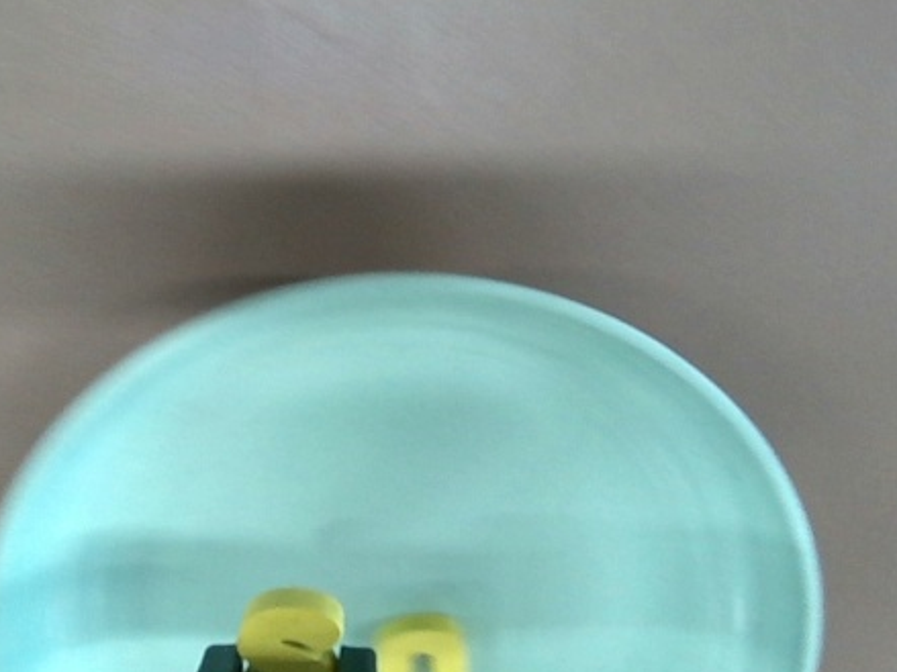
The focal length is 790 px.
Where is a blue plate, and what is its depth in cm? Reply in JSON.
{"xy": [479, 452], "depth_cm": 19.2}
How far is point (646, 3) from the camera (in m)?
0.16
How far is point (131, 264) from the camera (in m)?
0.18
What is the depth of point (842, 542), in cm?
20.3
